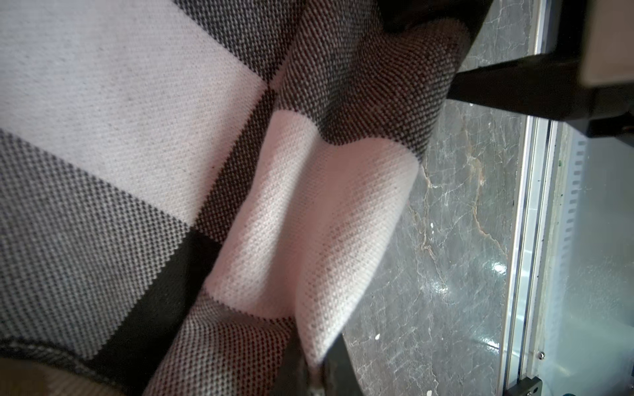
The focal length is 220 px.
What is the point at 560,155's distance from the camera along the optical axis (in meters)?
0.26

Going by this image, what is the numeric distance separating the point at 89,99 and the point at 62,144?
0.060ft

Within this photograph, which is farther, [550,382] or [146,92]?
[550,382]

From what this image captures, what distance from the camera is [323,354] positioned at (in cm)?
7.3

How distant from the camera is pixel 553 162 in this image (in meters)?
0.25

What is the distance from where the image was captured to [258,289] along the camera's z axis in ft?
0.32

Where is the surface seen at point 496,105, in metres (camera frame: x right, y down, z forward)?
(0.084, -0.039, 0.102)

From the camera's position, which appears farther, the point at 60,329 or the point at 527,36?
the point at 527,36

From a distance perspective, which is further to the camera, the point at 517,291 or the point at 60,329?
the point at 517,291

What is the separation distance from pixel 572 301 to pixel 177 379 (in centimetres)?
48.7

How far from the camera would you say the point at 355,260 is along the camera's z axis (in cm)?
8.3

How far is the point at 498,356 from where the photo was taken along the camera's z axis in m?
0.26

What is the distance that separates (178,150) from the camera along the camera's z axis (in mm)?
95

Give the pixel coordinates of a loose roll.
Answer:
[309, 212]

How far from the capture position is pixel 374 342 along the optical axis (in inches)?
6.91

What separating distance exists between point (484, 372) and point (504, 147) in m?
0.23

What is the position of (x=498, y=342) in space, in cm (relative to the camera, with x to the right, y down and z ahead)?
(21.0, 15.8, 25.4)

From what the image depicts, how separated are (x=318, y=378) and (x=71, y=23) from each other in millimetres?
141
